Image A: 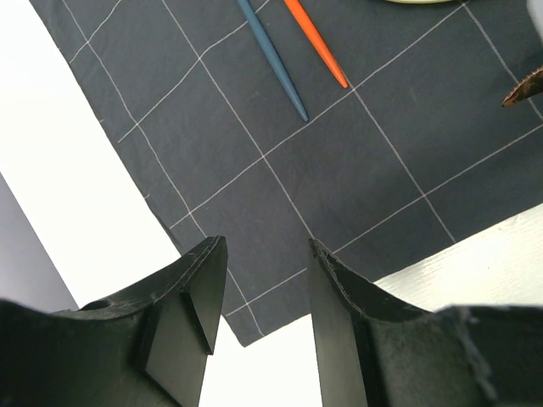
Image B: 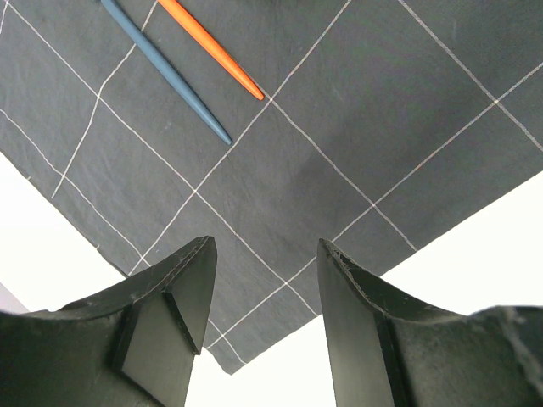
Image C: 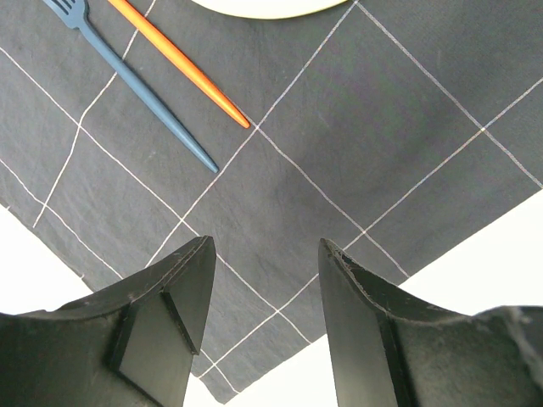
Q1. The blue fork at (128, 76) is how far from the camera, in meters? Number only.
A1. 0.216

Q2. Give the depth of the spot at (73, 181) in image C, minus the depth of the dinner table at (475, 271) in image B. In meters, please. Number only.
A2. 0.050

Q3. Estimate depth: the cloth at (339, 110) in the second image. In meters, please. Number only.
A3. 0.201

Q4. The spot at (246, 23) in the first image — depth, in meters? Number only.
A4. 0.264

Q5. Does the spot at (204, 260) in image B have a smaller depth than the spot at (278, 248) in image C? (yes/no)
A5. yes

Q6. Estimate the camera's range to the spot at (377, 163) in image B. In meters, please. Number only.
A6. 0.204

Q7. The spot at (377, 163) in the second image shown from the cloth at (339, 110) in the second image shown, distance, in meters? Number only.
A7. 0.040

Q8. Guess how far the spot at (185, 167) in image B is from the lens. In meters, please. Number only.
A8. 0.244

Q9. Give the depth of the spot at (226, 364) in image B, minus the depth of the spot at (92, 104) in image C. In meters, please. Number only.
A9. 0.065

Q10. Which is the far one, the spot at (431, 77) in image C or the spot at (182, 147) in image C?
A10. spot at (182, 147) in image C

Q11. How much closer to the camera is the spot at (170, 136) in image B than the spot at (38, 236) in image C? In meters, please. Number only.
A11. 0.051

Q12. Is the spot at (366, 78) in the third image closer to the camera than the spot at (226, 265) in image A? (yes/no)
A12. no

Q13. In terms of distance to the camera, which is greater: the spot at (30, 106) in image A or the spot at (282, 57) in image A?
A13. spot at (30, 106) in image A

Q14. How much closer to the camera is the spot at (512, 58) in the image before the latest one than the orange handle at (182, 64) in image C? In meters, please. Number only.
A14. 0.037

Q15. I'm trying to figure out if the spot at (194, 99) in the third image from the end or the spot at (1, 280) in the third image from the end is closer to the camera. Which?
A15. spot at (194, 99) in the third image from the end

